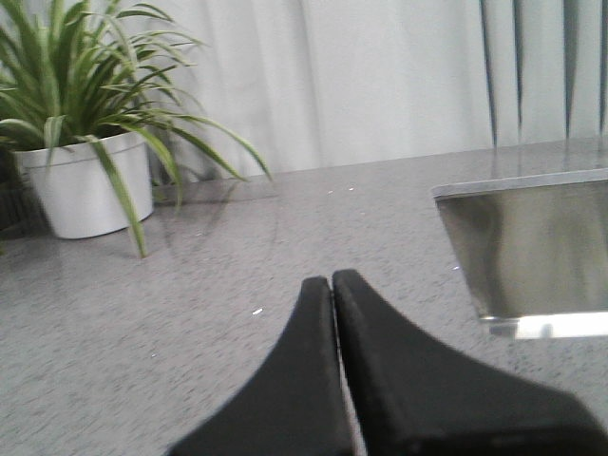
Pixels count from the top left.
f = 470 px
Question: The surface at [418, 102] farther than the surface at [248, 271] by? Give it in centimetres. Return JSON.
Answer: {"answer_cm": 30.8}

Question: what depth is the surface at [423, 262] at
Give it in centimetres. Return JSON.
Answer: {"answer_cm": 43.5}

Question: Please compare the surface at [199, 293] and the surface at [355, 90] and say which is nearer to the camera. Return JSON.
Answer: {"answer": "surface at [199, 293]"}

Question: Compute the norm of the vector from the surface at [248, 271] to the surface at [355, 90]. Give it in centimetres. Return JSON.
Answer: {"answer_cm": 43.1}

